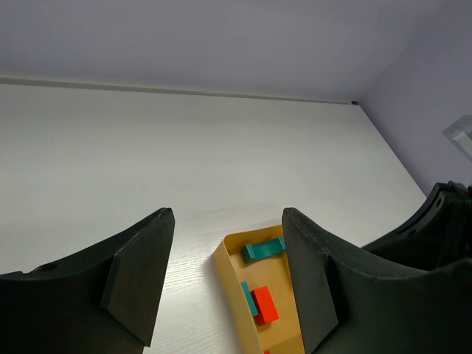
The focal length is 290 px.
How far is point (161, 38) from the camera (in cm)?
58.5
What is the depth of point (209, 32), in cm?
60.8
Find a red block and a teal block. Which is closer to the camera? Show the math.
Red block: pixel (268, 315), depth: about 41.9 cm
Teal block: pixel (251, 252), depth: about 46.7 cm
Depths: 41.9 < 46.7
Closer to the camera: red block
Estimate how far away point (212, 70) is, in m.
0.689
